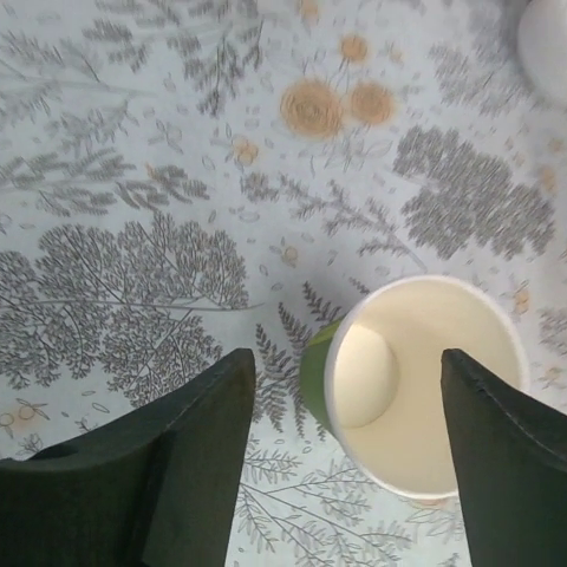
Measured from the fingertips, the cup located at <371, 363> is 162 millimeters away.
